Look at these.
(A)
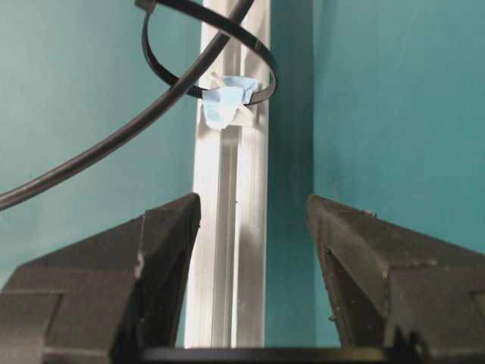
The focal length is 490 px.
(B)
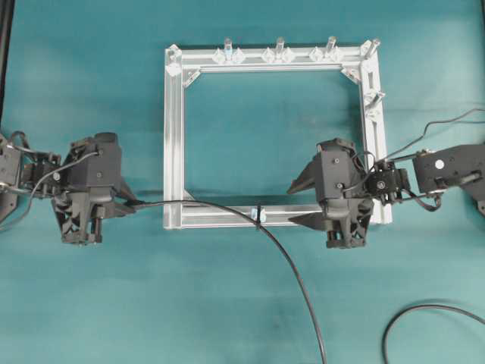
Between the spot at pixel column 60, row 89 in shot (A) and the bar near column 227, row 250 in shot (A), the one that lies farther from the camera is the spot at pixel column 60, row 89 in shot (A).
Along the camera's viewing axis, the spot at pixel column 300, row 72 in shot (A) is 9.1 inches out.
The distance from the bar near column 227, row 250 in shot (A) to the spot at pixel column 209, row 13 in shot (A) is 3.7 inches.
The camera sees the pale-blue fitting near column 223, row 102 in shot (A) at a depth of 7.5 inches.
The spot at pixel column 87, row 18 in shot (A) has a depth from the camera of 9.6 inches.
